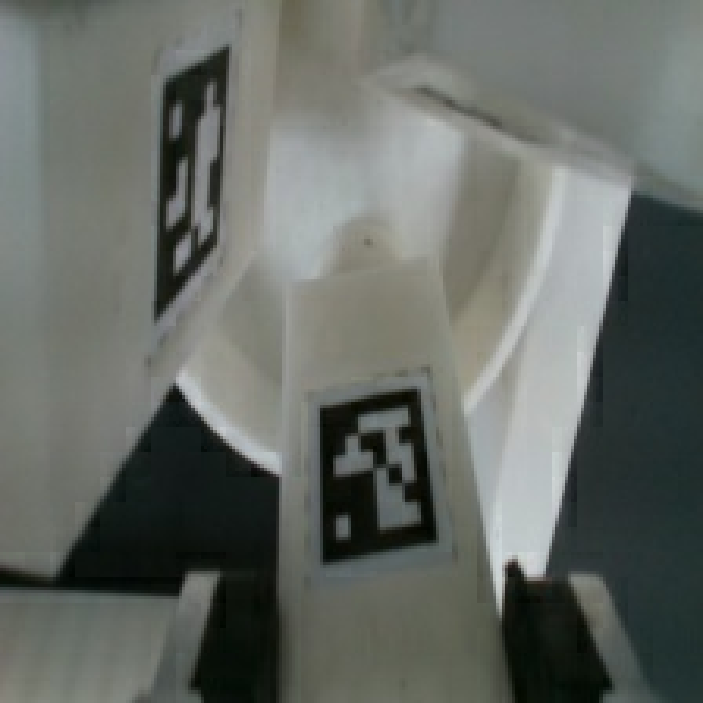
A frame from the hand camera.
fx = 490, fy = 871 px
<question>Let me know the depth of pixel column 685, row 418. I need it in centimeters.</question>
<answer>18.1</answer>
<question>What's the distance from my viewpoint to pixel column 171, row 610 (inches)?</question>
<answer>6.6</answer>
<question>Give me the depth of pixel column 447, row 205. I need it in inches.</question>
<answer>5.3</answer>
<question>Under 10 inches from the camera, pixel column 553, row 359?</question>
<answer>Yes.</answer>
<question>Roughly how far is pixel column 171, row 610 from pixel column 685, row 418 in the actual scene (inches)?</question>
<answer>7.3</answer>
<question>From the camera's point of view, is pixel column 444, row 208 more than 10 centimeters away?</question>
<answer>Yes.</answer>
